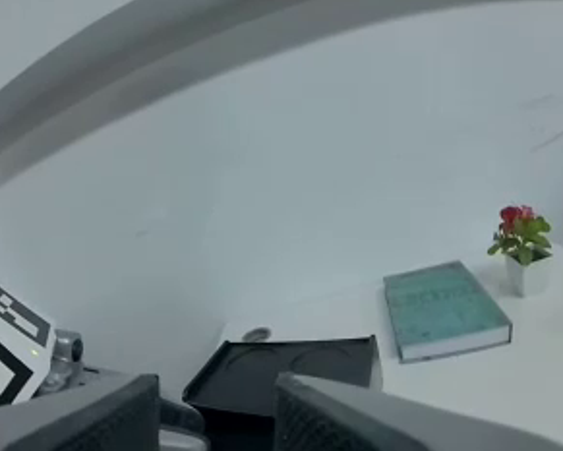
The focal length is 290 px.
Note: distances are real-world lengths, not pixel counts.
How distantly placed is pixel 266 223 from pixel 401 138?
35.1 cm

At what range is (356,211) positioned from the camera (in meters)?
0.658

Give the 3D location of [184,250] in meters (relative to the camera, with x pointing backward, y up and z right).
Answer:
(-0.661, -0.060, -0.226)

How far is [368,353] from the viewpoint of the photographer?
36.0cm

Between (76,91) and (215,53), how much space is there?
0.359 metres

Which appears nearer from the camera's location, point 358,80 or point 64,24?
point 64,24

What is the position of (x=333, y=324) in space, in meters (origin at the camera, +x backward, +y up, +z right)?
(-0.576, -0.195, 0.108)

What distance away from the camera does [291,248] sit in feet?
2.195

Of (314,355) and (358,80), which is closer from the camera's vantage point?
(314,355)

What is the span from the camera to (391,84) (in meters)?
0.609

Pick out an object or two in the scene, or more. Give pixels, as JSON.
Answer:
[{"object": "red-flowered plant", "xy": [521, 237]}]

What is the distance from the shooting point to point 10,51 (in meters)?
0.402

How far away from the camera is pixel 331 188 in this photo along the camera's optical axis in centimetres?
64.6

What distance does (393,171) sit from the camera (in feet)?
2.113

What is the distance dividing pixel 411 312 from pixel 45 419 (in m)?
0.526

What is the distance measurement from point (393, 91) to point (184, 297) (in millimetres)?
677

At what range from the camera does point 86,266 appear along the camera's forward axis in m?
0.659

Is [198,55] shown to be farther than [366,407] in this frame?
Yes
